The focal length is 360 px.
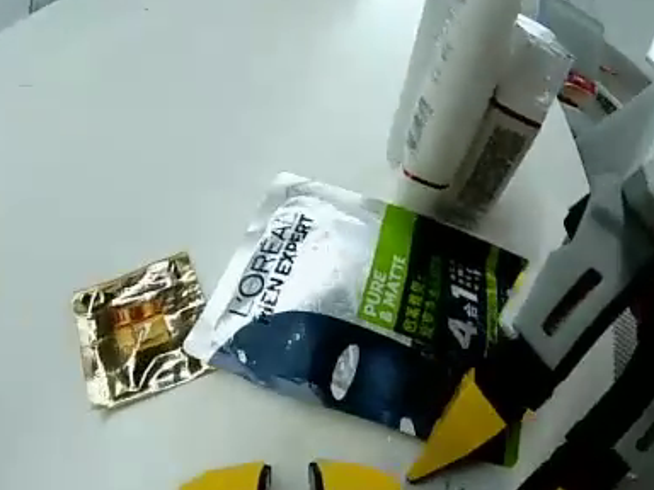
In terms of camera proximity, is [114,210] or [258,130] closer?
[114,210]

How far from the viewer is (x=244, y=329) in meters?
0.147

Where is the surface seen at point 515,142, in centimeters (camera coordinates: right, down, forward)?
(9.1, -5.2, 15.2)

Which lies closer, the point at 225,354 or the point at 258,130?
the point at 225,354

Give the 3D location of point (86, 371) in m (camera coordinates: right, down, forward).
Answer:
(-0.105, 0.053, 0.124)

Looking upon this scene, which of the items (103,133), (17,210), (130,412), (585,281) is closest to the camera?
(585,281)

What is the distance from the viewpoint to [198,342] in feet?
0.461

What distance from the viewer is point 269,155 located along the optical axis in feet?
0.721

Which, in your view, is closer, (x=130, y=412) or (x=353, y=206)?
(x=130, y=412)

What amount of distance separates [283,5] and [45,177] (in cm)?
42.0

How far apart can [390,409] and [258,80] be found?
26.7 cm

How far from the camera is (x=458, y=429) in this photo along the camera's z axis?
106mm

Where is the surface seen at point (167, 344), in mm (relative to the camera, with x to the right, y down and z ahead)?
(-68, 42, 139)

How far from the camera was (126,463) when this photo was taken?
10.6 centimetres

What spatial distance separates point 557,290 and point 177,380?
145mm

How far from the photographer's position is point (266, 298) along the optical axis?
15.7cm

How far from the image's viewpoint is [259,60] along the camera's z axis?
30.8cm

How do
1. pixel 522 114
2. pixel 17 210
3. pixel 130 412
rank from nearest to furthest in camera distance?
pixel 130 412 < pixel 522 114 < pixel 17 210

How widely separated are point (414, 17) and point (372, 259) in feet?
1.705

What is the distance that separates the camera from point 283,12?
1.380 feet

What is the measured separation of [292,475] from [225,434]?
0.031 m

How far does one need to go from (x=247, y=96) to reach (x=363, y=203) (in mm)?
139

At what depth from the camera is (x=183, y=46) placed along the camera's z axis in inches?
12.78
